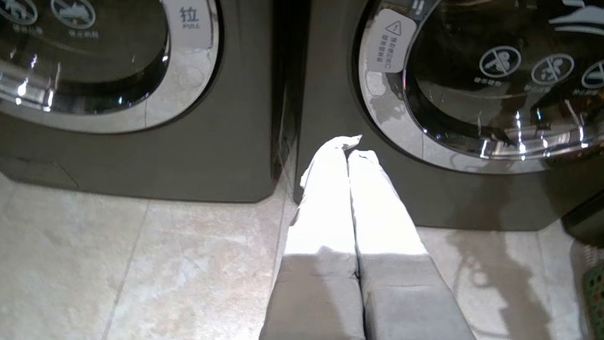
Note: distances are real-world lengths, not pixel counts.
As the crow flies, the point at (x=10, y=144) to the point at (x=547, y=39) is 102.8 cm.
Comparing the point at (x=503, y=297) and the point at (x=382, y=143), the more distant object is the point at (x=503, y=297).
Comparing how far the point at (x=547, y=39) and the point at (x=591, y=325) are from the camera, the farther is the point at (x=591, y=325).
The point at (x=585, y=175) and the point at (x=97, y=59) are 92.8 cm apart.
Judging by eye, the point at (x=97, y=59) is 65.9 cm from the camera.
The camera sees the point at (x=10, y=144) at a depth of 89.3 cm.
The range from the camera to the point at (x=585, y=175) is 81.0 cm.
